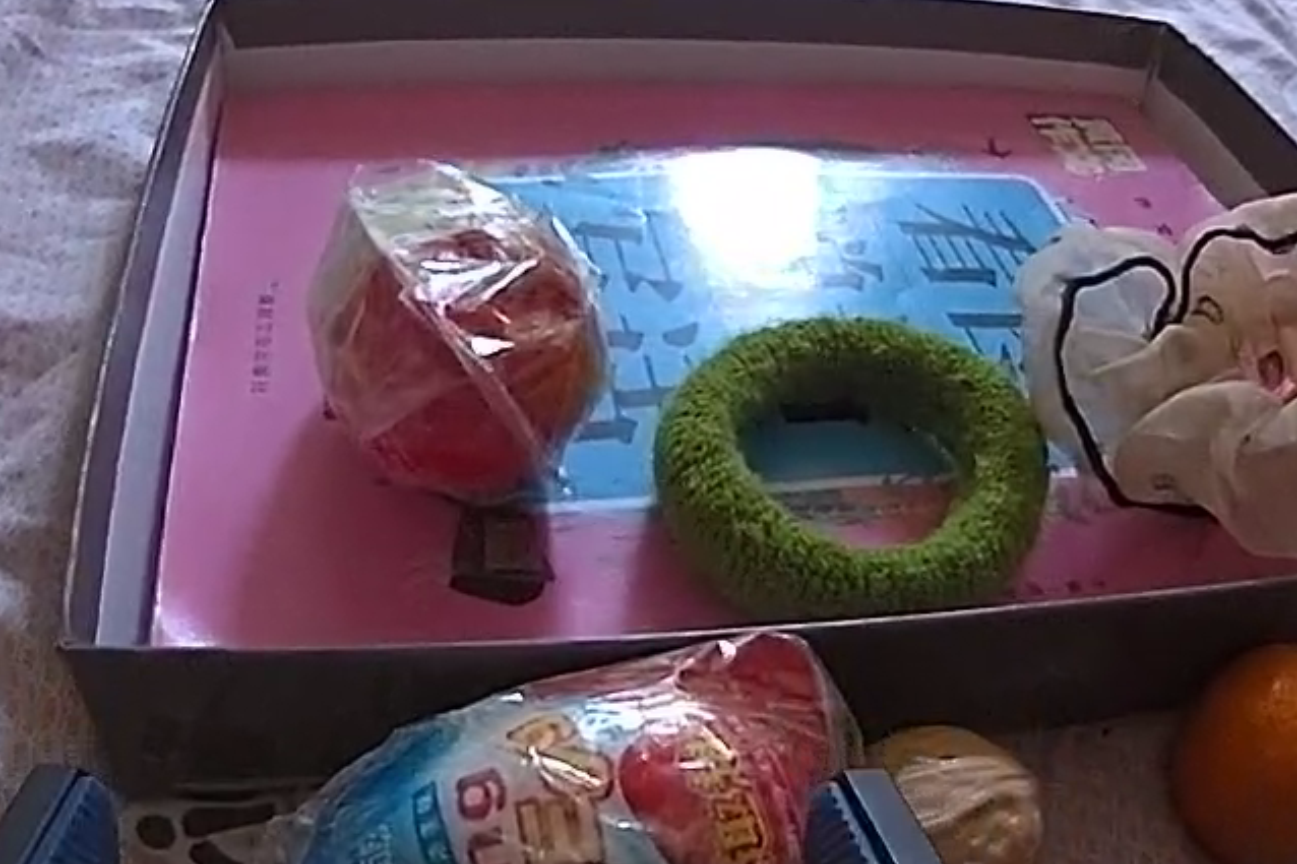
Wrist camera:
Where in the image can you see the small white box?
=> Not in this picture.
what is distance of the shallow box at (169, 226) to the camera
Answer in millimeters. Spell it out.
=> Two hundred seventy-one millimetres.
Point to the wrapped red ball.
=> (454, 328)
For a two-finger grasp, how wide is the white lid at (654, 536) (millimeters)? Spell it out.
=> Not in view.
